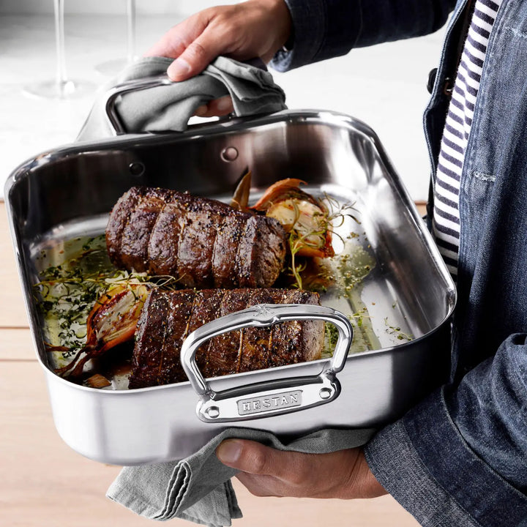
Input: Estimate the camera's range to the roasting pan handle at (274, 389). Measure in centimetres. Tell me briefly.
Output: I'd estimate 77.3 cm.
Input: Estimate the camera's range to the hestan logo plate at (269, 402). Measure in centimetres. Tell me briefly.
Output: I'd estimate 77.9 cm.
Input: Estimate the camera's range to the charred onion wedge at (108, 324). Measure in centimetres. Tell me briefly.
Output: I'd estimate 92.5 cm.
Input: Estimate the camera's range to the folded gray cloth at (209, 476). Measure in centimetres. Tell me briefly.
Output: I'd estimate 83.4 cm.
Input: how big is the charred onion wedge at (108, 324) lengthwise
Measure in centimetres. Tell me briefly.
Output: It's 10.0 cm long.
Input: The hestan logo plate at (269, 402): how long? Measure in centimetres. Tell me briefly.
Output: It comes to about 4.4 cm.
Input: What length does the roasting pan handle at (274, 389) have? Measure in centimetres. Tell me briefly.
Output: I'd guess 11.2 cm.
